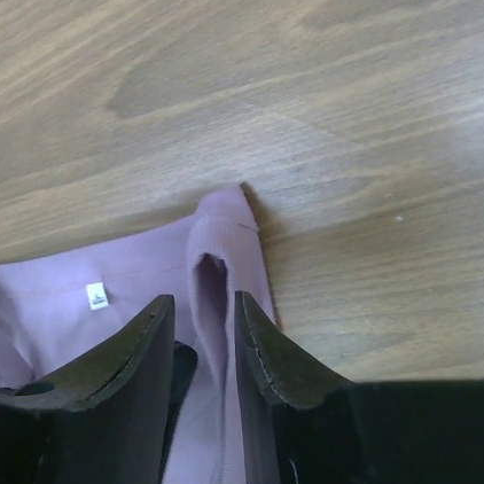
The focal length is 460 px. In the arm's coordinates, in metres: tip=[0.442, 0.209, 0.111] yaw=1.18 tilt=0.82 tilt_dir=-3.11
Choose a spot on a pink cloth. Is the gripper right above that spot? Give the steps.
Pink cloth: at (6, 324)
Spot straight below the gripper: (265, 269)
Offset right in the picture: about -0.179 m
Offset up in the picture: about -0.050 m
Picture right, in the arm's axes = (cos(yaw), sin(yaw)) = (cos(1.18), sin(1.18)) = (0.381, 0.925)
Picture up, in the arm's axes = (-sin(yaw), cos(yaw)) = (-0.925, 0.381)
Move = offset right * picture right + offset up * picture up = -0.179 * (0.381, 0.925) + (-0.050) * (-0.925, 0.381) = (-0.022, -0.185) m
Goal = tip + move = (0.442, 0.209) + (-0.022, -0.185) = (0.420, 0.024) m
Length of the move = sqrt((-0.022)^2 + (-0.185)^2) = 0.186 m
Lined up (within 0.02 m)? 0.186 >= 0.02, so no
